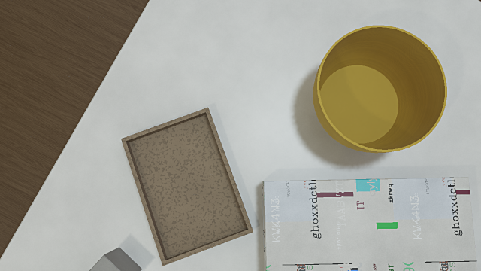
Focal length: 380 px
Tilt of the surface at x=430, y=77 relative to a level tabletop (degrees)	85
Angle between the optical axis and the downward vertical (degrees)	8
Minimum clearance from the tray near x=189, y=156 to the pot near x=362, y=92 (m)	0.101
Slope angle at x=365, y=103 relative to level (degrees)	0
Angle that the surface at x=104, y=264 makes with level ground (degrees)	1
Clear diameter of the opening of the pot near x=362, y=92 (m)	0.114
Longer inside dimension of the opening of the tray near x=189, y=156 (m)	0.128
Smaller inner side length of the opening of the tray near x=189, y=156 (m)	0.088
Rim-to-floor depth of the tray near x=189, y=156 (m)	0.012
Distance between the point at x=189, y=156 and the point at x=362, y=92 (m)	0.201
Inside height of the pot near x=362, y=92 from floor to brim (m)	0.071
